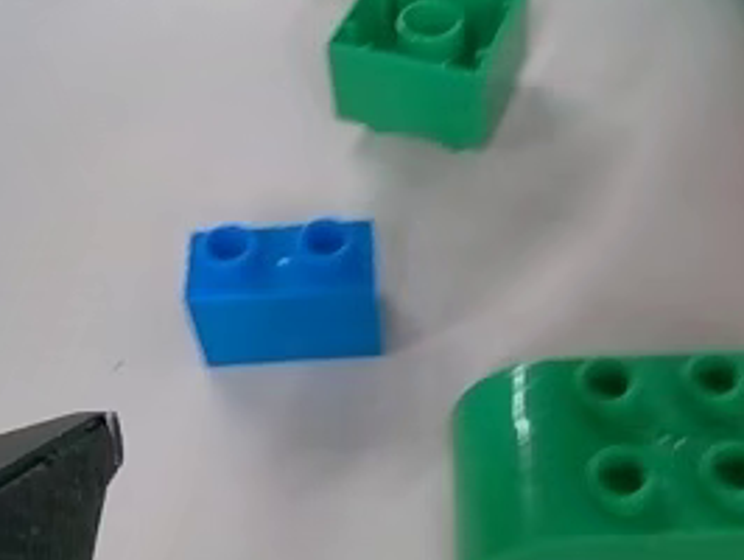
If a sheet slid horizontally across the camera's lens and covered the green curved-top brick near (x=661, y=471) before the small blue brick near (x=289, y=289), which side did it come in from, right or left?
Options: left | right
right
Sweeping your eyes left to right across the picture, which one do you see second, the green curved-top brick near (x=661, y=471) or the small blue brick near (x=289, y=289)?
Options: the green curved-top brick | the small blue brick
the green curved-top brick
